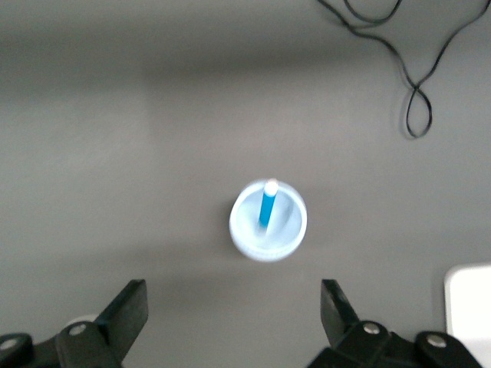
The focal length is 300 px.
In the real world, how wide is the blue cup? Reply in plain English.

I'd put it at 0.101 metres.

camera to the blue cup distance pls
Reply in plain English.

Looks like 0.411 metres.

